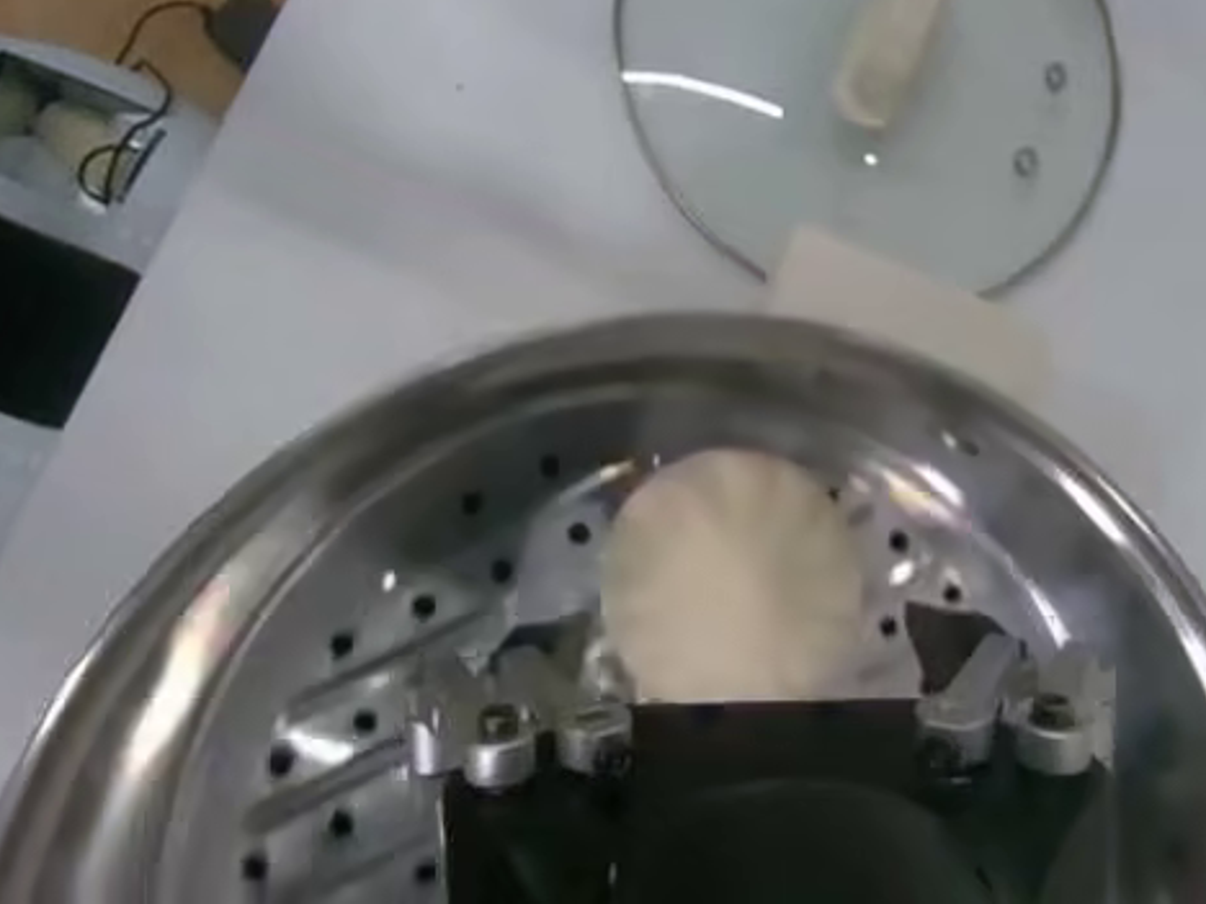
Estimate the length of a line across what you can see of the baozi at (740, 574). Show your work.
Physical span ≈ 7.2 cm
Edges: (602, 579), (860, 570)
Span in pixels = sqrt((860 - 602)^2 + (579 - 570)^2) = 258 px
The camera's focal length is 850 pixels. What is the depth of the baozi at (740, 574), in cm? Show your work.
Distance = focal length * physical span / span in pixels = 850 * 7.2 / 258 = 23.7 cm
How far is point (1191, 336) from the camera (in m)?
0.47
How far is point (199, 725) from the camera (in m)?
0.21
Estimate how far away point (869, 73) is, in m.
0.40
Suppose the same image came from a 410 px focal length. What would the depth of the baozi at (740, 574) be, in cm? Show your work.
Distance = focal length * physical span / span in pixels = 410 * 7.2 / 258 = 11.4 cm
